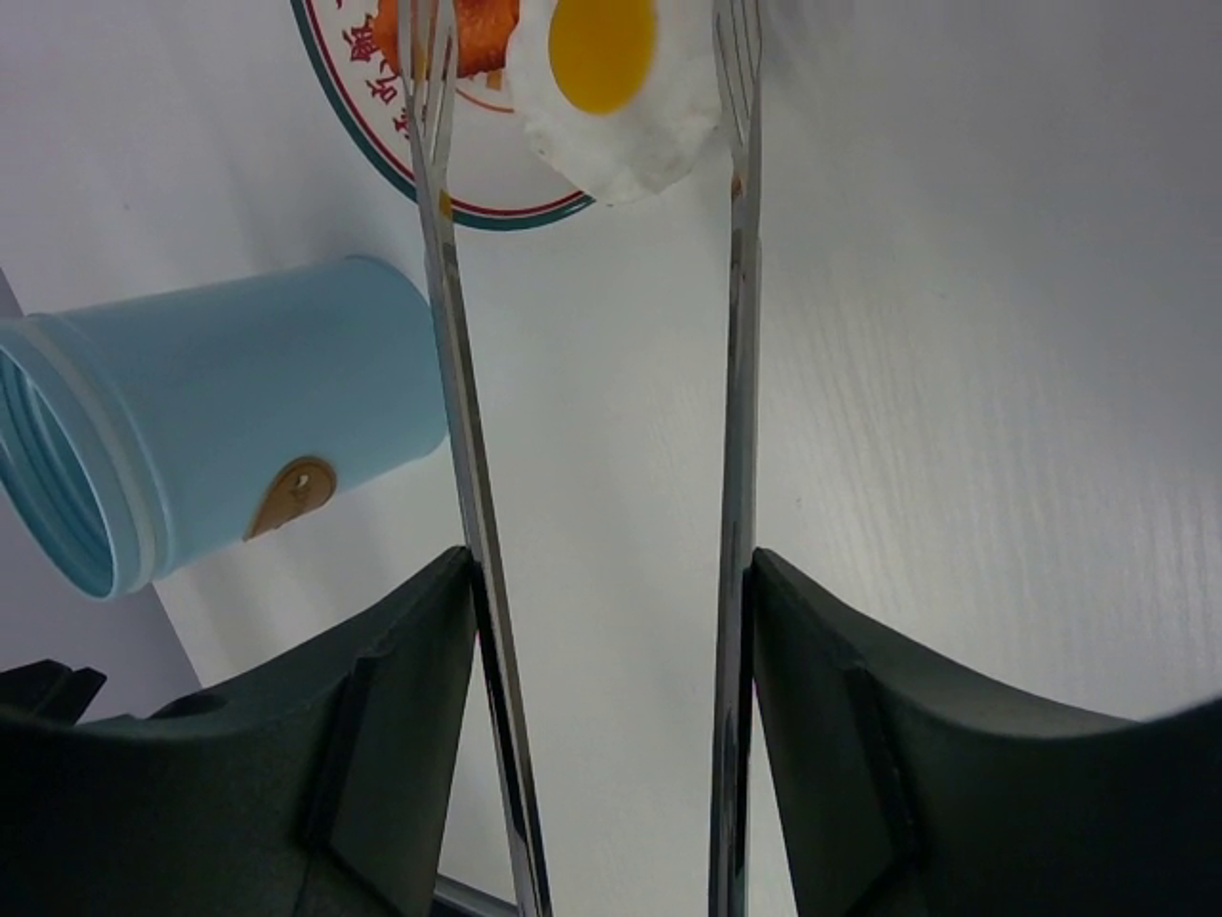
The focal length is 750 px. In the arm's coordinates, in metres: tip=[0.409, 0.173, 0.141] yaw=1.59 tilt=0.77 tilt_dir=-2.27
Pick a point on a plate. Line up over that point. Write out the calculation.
Plate: pixel (503, 190)
Where the gripper would land: (842, 401)
Error right in the image ≈ -0.126 m
Error up in the image ≈ 0.064 m
Image right, in the arm's axes = (cos(yaw), sin(yaw)) = (cos(1.59), sin(1.59)) = (-0.019, 1.000)
Image up, in the arm's axes = (-sin(yaw), cos(yaw)) = (-1.000, -0.019)
Move = error right × image right + error up × image up = -0.126 × (-0.019, 1.000) + 0.064 × (-1.000, -0.019) = (-0.062, -0.127) m
Goal = tip + move = (0.409, 0.173) + (-0.062, -0.127) = (0.347, 0.046) m
Distance to move = √((-0.062)² + (-0.127)²) = 0.141 m
Lined up before moving (within 0.02 m)? 0.141 ≥ 0.02, so no
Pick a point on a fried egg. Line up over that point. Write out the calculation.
Fried egg: pixel (613, 77)
Where the gripper would land: (842, 401)
Error right in the image ≈ -0.066 m
Error up in the image ≈ 0.097 m
Image right, in the arm's axes = (cos(yaw), sin(yaw)) = (cos(1.59), sin(1.59)) = (-0.019, 1.000)
Image up, in the arm's axes = (-sin(yaw), cos(yaw)) = (-1.000, -0.019)
Move = error right × image right + error up × image up = -0.066 × (-0.019, 1.000) + 0.097 × (-1.000, -0.019) = (-0.096, -0.068) m
Goal = tip + move = (0.409, 0.173) + (-0.096, -0.068) = (0.313, 0.105) m
Distance to move = √((-0.096)² + (-0.068)²) = 0.118 m
Lined up before moving (within 0.02 m)? 0.118 ≥ 0.02, so no
